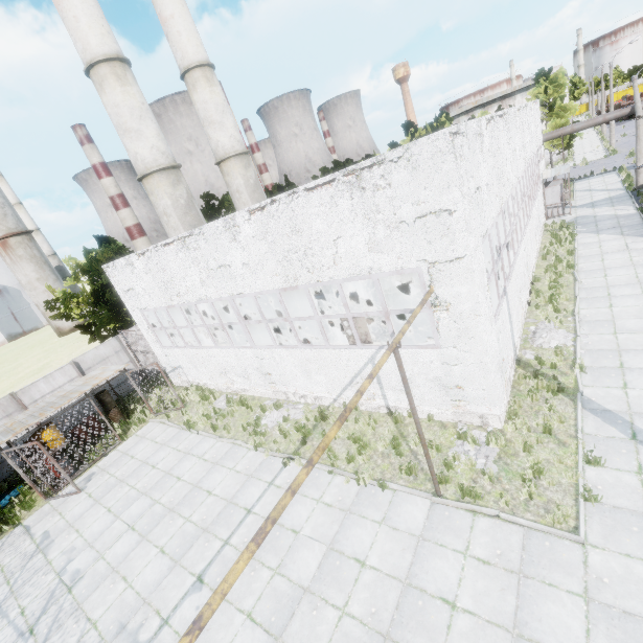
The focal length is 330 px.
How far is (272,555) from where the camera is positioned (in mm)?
8522

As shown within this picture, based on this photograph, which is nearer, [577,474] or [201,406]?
[577,474]

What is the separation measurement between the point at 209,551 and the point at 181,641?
7.27 meters

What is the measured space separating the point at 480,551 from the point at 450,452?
2.67m

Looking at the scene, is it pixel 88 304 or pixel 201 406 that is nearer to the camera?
pixel 201 406

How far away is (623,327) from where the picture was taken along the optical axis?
1161cm

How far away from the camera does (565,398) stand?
32.2 feet

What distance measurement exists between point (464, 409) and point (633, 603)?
497 cm

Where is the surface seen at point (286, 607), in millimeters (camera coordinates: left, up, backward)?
(762, -6304, -7313)

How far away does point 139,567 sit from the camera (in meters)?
9.59

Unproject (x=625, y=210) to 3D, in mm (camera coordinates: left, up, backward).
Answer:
(-19204, 6998, -21216)

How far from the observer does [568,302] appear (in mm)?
14214

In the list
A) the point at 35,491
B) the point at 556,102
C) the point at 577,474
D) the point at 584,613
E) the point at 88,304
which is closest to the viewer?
the point at 584,613

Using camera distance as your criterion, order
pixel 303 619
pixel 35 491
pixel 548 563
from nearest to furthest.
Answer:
pixel 548 563 → pixel 303 619 → pixel 35 491

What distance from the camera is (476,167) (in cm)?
852

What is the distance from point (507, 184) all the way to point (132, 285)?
57.9 ft

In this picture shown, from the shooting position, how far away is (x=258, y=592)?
7.82 m

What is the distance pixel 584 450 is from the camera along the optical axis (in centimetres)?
822

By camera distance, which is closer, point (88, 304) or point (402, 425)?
point (402, 425)

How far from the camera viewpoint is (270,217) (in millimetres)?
10311

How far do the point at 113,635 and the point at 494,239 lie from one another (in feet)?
91.2

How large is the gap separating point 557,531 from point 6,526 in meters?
19.1

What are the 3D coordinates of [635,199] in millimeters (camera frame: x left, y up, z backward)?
(-20955, 8176, -22463)
